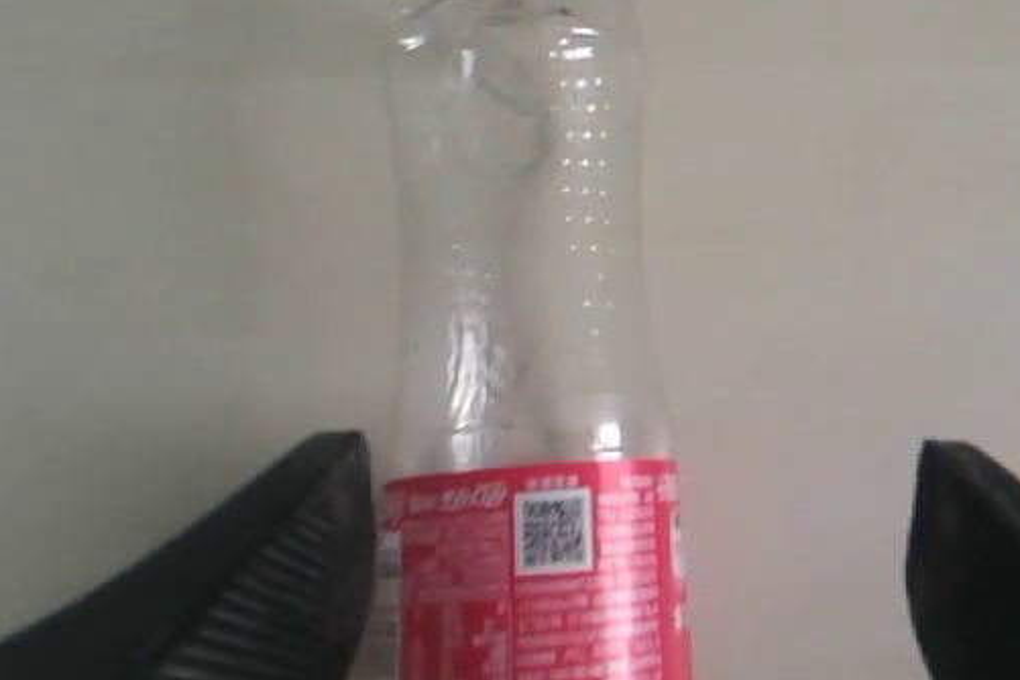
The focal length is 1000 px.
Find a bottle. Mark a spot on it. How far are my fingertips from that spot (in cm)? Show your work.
Where the fingertips would meet: pixel (657, 511), depth ≈ 12.0 cm
Bottle: pixel (536, 650), depth ≈ 17.7 cm
Ahead = object depth - fingertip depth = 17.7 - 12.0 = 5.7 cm
Right of the fingertips ≈ -2.1 cm
Down from the fingertips ≈ 4.0 cm
Straight-line distance = √(ahead² + right² + down²) = √(5.7² + (-2.1)² + 4.0²) = 7.3 cm
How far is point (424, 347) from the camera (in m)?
0.25
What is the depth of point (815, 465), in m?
0.26
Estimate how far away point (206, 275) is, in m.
0.25
